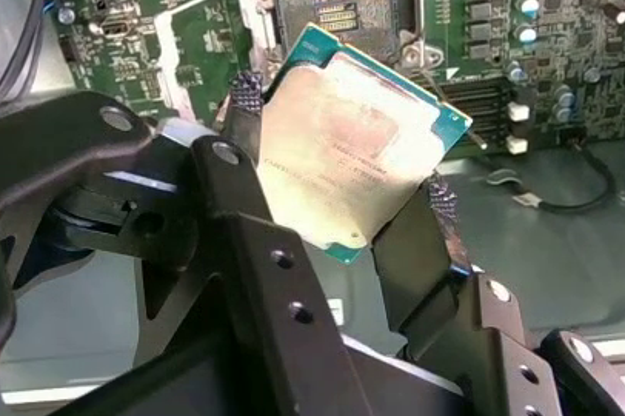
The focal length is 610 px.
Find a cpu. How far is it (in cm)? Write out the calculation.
Pixel: (357, 139)
Endpoints: (265, 104), (412, 192)
Apparent span = √((412 − 265)² + (192 − 104)²) = 171 px
Actual span ≈ 4.0 cm
Depth = focal length × actual span ÷ apparent span = 610 × 4.0 ÷ 171 = 14.3 cm
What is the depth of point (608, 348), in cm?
22.2
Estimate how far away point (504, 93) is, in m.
0.32
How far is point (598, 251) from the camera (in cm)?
27.5
